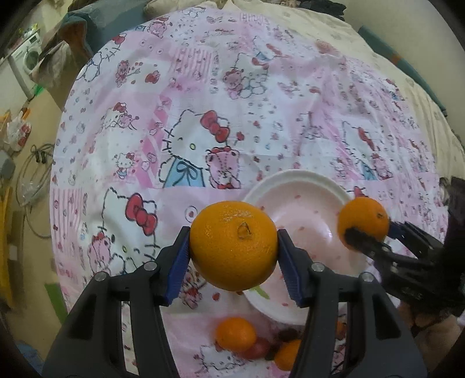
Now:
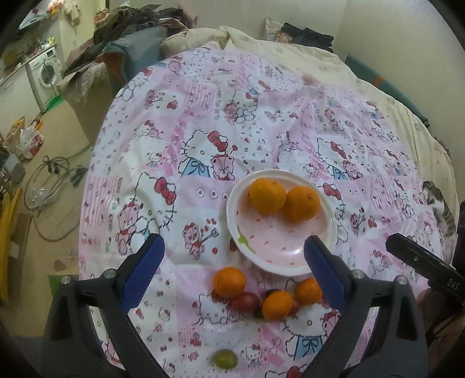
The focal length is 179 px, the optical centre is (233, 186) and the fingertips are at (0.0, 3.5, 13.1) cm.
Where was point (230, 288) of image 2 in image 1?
[236, 345]
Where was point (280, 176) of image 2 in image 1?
[303, 180]
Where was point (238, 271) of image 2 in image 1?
[245, 321]
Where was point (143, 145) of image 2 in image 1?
[110, 142]
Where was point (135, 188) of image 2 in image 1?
[102, 213]
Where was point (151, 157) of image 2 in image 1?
[120, 161]
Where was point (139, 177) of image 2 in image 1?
[104, 196]
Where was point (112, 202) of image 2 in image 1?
[80, 228]
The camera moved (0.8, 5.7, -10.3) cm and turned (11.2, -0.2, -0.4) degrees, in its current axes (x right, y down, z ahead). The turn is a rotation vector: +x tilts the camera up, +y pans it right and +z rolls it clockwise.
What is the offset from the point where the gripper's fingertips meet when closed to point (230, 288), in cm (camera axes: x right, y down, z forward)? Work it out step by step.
In image 1: (236, 345)
Lens distortion: too large to triangulate
Depth by eye ~ 19.7 cm
Right of the camera ~ -0.4 cm
Down from the camera ~ 12.6 cm
Offset = (right, down, depth) - fingertips = (-0.4, 12.6, 19.7) - (0.0, 3.5, 13.1) = (-0.4, 9.1, 6.6) cm
Is that point where the fingertips would close? no
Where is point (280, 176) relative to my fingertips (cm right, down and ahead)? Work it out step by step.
In image 1: (303, 180)
Lens distortion: small
With the camera's turn undone = (303, 180) rotated by (-11.2, 0.2, 0.4) degrees = (305, 216)
Disparity in y = 216 - 176 = 40 px
Pixels from centre = 216 - 186 = 30 px
Depth = (focal length * move down - pixels from centre * move ahead) / disparity = (179 * 5.7 - 30 * (-10.3)) / 40 = (1020.3 - (-309)) / 40 = 1329.3 / 40 = 33.2 cm
Right of the camera = (x - centre x) * depth / focal length = (280 - 233) * 33.2 / 179 = 8.7 cm
Down from the camera = (y - centre y) * depth / focal length = (176 - 186) * 33.2 / 179 = -1.9 cm
Offset = (right, down, depth) - fingertips = (8.7, -1.9, 33.2) - (0.0, 3.5, 13.1) = (8.7, -5.4, 20.1) cm
Is that point where the fingertips would close? no
